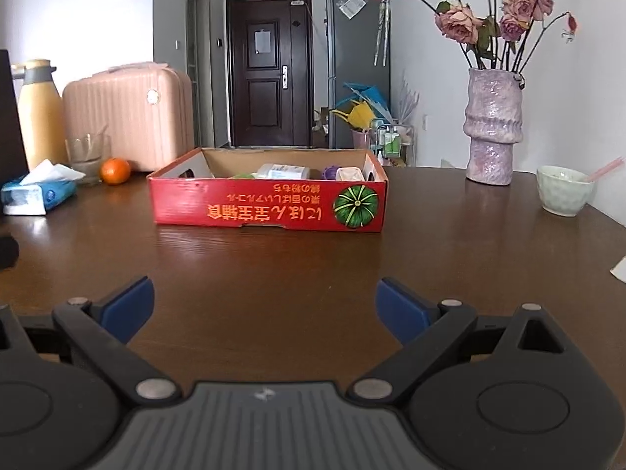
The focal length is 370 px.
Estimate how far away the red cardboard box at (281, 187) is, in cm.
50.4
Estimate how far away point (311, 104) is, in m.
4.91
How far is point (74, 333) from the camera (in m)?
0.07
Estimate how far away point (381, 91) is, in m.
3.11
